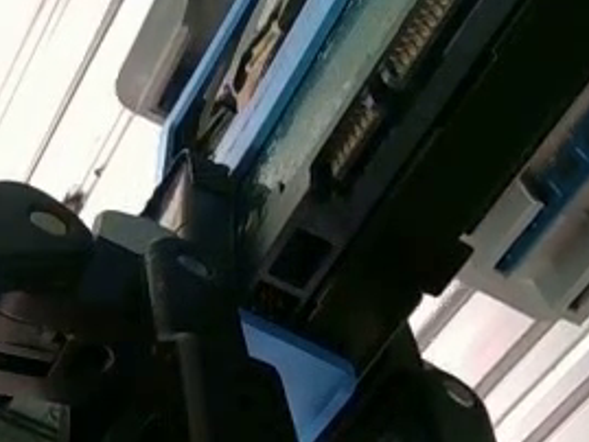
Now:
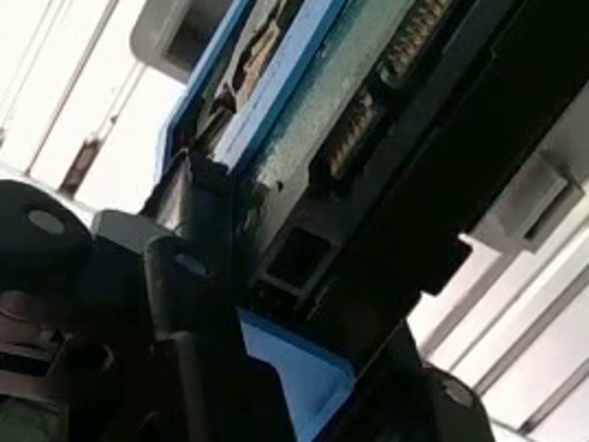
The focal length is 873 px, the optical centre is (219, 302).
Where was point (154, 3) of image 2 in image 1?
[144, 41]
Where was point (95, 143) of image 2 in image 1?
[78, 196]
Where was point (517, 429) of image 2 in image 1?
out of view
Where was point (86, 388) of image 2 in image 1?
on the gripper
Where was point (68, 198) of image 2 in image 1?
hidden
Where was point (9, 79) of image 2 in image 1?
out of view
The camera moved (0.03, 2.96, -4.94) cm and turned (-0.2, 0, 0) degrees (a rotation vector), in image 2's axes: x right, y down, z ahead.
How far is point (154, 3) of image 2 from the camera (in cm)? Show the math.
In image 1: (144, 41)
Lens distortion: small
Without the rotation = (144, 41) rotated by (0.2, 0, 0) degrees = (144, 38)
Parallax in y = 38 - 3 = 35 px
Pixels from centre = 38 - 302 = -264 px
Depth = (focal length * move down - pixels from centre * move ahead) / parallax = (873 * 2.96 - (-264) * (-4.94)) / 35 = (2584.08 - 1304.16) / 35 = 1279.92 / 35 = 36.6 cm
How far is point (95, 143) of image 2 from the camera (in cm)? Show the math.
In image 1: (78, 196)
Lens distortion: small
Without the rotation = (78, 196) rotated by (0.2, 0, 0) degrees = (78, 193)
Parallax in y = 193 - 143 = 50 px
Pixels from centre = 193 - 302 = -109 px
Depth = (focal length * move down - pixels from centre * move ahead) / parallax = (873 * 2.96 - (-109) * (-4.94)) / 50 = (2584.08 - 538.46) / 50 = 2045.62 / 50 = 40.9 cm
